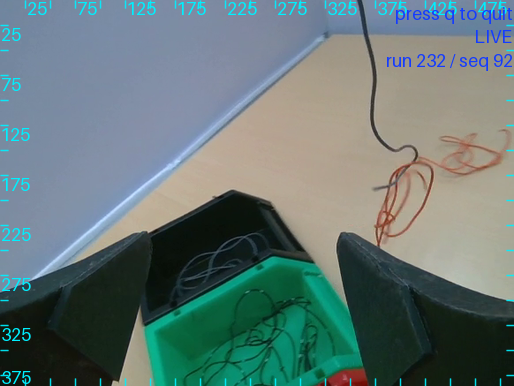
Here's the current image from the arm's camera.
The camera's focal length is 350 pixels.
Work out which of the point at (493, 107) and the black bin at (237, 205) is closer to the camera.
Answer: It looks like the black bin at (237, 205) is nearer.
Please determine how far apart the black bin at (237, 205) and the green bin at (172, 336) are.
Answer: approx 17.1 centimeters
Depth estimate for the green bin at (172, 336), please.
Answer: Its depth is about 32.2 centimeters.
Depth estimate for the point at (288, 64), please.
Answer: 81.9 centimeters or so.
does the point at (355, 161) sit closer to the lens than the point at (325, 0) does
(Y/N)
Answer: Y
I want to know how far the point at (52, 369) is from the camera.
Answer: Maybe 7.7 centimeters.
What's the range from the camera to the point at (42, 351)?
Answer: About 7.4 centimeters.
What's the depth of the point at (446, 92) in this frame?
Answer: Maybe 56.8 centimeters.
